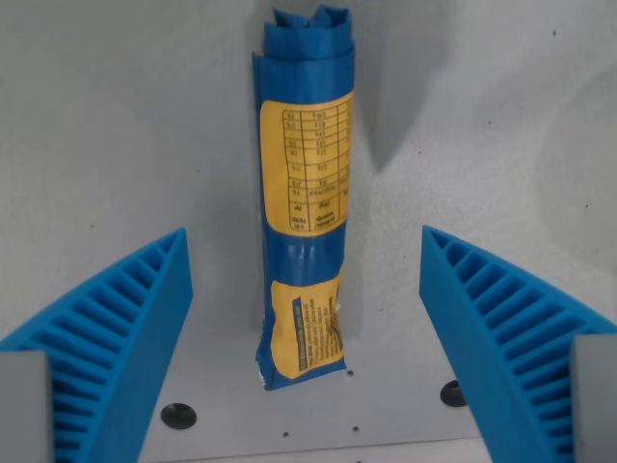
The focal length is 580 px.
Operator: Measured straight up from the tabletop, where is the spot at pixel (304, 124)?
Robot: Its height is 0.035 meters.
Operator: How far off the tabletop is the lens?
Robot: It's 0.216 meters up.
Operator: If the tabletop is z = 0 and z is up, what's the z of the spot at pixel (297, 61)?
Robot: Its height is 0.035 meters.
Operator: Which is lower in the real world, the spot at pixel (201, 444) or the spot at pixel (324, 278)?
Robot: It's the spot at pixel (201, 444).
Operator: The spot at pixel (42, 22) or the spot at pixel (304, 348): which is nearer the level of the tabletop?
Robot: It's the spot at pixel (42, 22).
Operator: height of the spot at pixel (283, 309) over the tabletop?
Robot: It's 0.027 meters up.
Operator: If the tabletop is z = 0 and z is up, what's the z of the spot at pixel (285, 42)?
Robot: Its height is 0.031 meters.
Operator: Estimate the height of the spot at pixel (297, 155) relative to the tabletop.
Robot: It's 0.032 meters up.
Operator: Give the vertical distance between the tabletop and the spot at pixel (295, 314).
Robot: It's 0.029 meters up.
